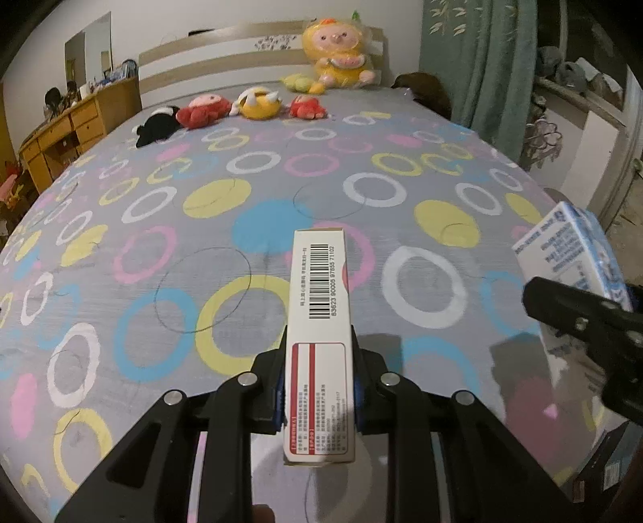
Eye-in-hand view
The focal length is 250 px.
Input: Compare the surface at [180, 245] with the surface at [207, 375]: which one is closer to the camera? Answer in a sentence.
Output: The surface at [207, 375] is the nearer one.
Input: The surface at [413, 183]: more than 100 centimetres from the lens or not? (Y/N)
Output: N
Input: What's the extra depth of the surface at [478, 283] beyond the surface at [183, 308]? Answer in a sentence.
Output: The surface at [478, 283] is farther by 3.3 centimetres.
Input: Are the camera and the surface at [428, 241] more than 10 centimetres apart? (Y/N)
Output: Y
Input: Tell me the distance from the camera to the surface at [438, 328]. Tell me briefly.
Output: 21.5 centimetres or so.
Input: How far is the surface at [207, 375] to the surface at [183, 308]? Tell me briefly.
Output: Estimated: 7.7 centimetres.
